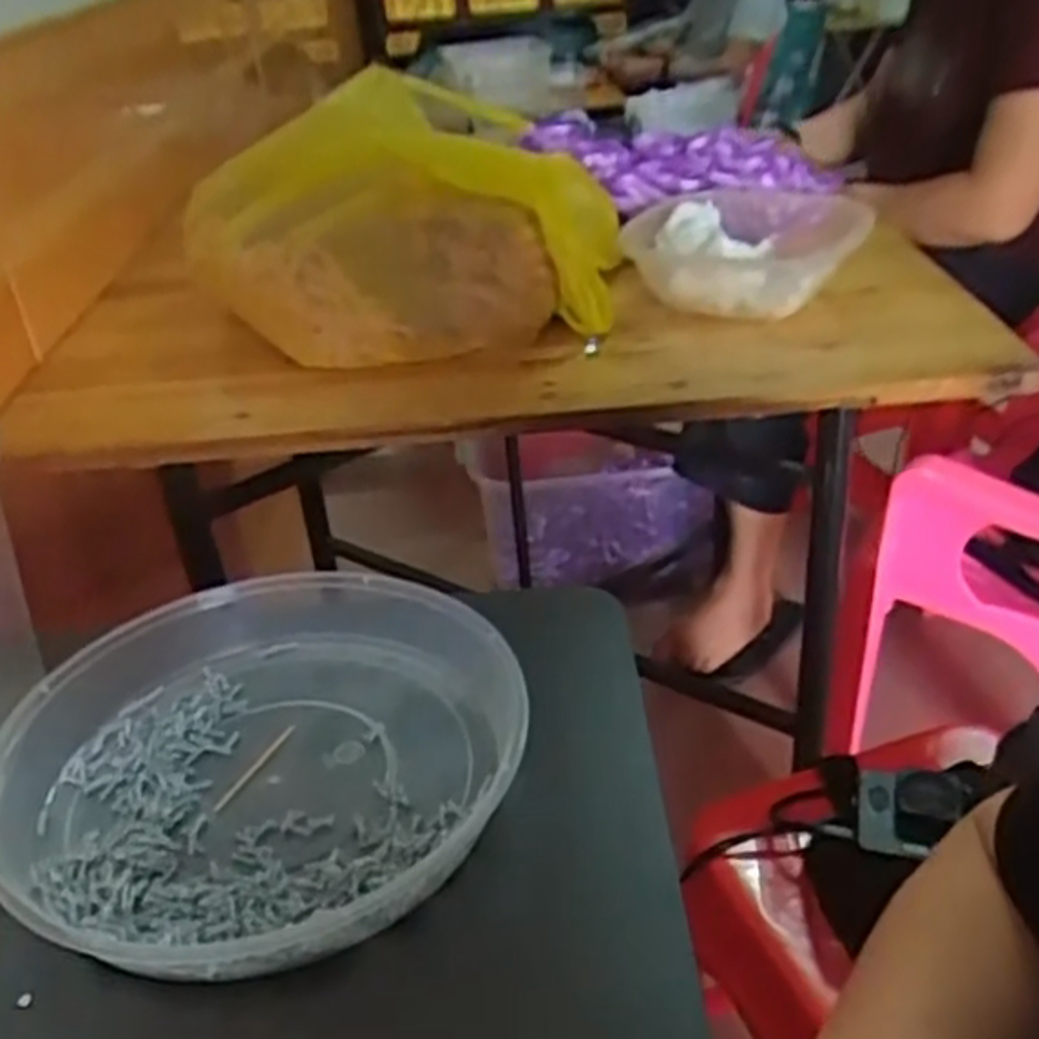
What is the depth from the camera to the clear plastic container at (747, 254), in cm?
104.0
